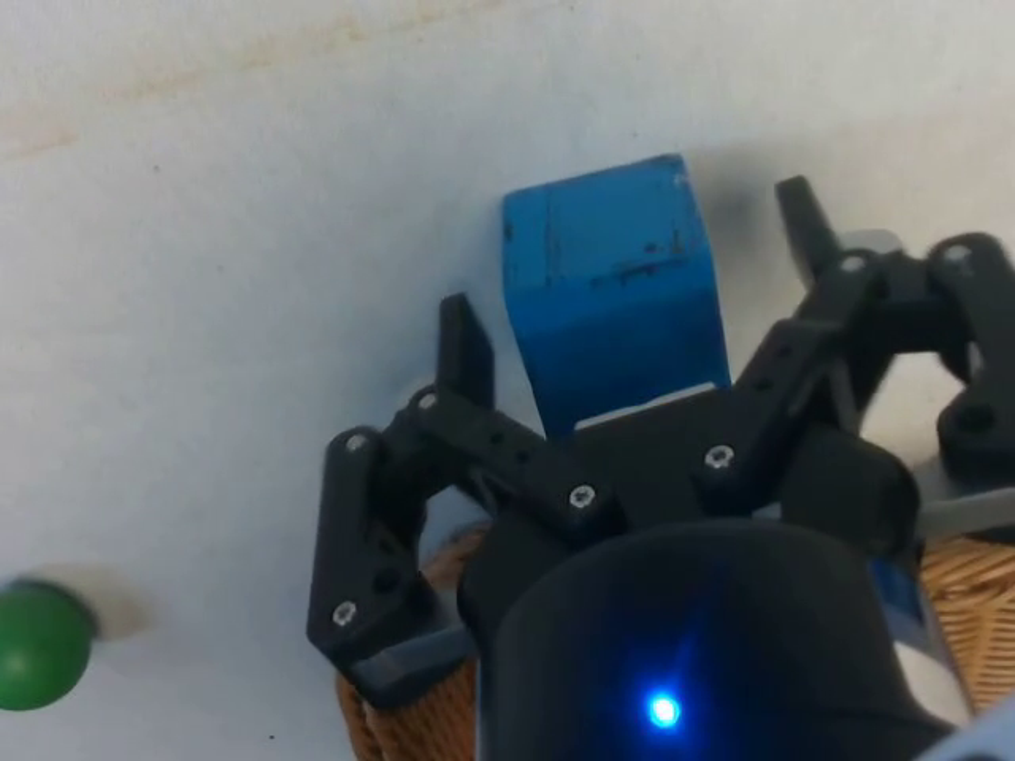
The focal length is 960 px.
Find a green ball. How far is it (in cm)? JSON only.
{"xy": [35, 644], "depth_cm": 33.3}
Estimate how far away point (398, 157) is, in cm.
25.3
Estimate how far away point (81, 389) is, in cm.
30.1
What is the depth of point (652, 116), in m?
0.246
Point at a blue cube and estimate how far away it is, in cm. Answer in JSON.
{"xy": [611, 292], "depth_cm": 21.6}
